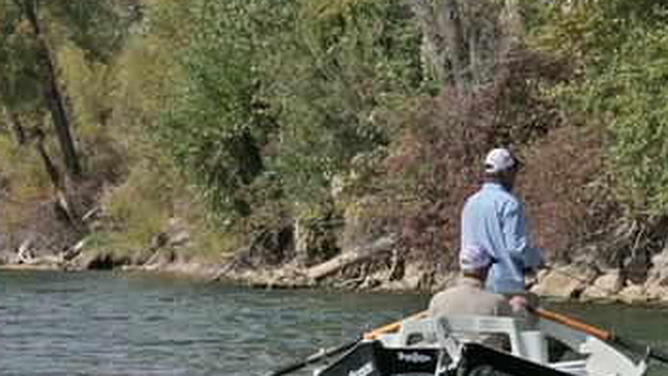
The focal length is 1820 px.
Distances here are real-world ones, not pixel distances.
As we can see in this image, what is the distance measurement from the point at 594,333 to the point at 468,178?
66.0 feet

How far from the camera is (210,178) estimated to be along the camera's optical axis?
46715mm

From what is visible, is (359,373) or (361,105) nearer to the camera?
(359,373)

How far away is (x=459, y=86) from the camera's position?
122 feet

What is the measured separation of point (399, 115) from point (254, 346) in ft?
50.8

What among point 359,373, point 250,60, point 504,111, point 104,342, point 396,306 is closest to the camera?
point 359,373

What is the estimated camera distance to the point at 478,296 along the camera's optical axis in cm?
1394

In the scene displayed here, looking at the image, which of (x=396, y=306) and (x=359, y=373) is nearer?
(x=359, y=373)

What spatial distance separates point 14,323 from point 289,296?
8051 millimetres

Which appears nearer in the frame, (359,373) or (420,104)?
(359,373)

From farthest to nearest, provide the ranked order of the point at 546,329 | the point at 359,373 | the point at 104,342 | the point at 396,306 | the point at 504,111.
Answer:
the point at 504,111 → the point at 396,306 → the point at 104,342 → the point at 546,329 → the point at 359,373

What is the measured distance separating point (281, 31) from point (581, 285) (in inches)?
555

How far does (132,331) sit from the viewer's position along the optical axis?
2644 centimetres

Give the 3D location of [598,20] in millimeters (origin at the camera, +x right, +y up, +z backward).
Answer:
(4907, 3122, -33667)

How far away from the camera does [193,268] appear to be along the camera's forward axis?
49.2 m

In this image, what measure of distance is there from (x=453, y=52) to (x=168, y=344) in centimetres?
1504

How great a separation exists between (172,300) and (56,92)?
26.8 m

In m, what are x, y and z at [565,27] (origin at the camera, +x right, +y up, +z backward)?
(4.36, 3.02, -34.10)

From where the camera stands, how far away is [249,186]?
45.6 metres

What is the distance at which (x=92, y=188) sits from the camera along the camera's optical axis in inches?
2429

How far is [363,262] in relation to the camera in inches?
1575

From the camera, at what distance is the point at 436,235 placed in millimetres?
36122

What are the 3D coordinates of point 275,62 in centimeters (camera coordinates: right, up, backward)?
(-135, 293, -4255)
